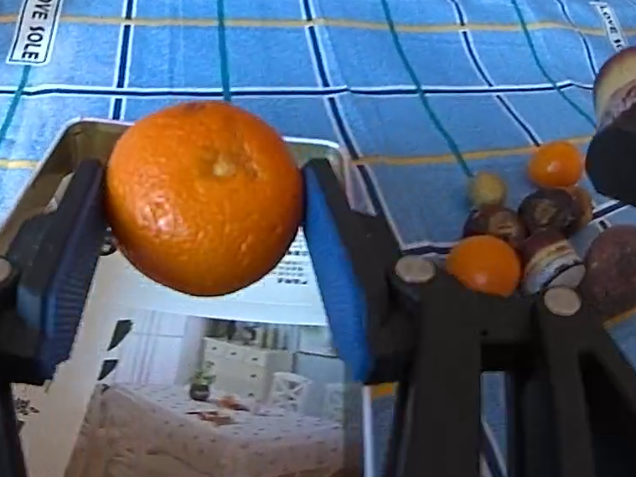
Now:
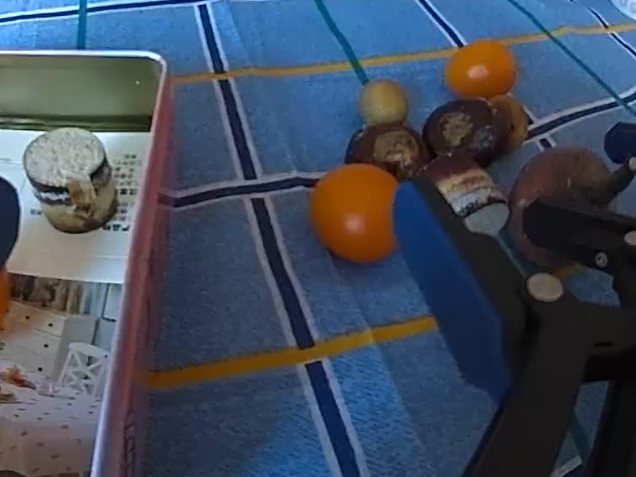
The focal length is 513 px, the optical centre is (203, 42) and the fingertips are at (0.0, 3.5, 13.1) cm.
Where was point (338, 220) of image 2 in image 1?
[470, 278]
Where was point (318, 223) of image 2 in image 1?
[456, 280]
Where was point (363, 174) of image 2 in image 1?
[487, 243]
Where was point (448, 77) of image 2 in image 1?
[531, 170]
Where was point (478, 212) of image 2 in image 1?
[566, 271]
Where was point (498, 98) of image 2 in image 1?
[572, 187]
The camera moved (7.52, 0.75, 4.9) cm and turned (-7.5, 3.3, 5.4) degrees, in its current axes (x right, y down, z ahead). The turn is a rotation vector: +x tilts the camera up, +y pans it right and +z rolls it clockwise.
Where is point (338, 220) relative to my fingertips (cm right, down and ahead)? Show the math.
Match in image 1: (470, 278)
Lens distortion: too large to triangulate
Depth by eye ≈ 16.8 cm
Right of the camera ≈ 4.7 cm
Down from the camera ≈ 6.2 cm
From the fingertips = (right, down, depth) − fingertips = (4.7, 6.2, 16.8) − (0.0, 3.5, 13.1) = (4.7, 2.7, 3.7) cm
Between the fingers? no
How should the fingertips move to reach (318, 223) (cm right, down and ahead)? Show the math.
Match in image 1: (456, 280)
Lens distortion: too large to triangulate
Depth by eye ≈ 17.4 cm
Right of the camera ≈ 4.2 cm
Down from the camera ≈ 6.5 cm
From the fingertips = (right, down, depth) − fingertips = (4.2, 6.5, 17.4) − (0.0, 3.5, 13.1) = (4.2, 3.0, 4.3) cm
Between the fingers? no
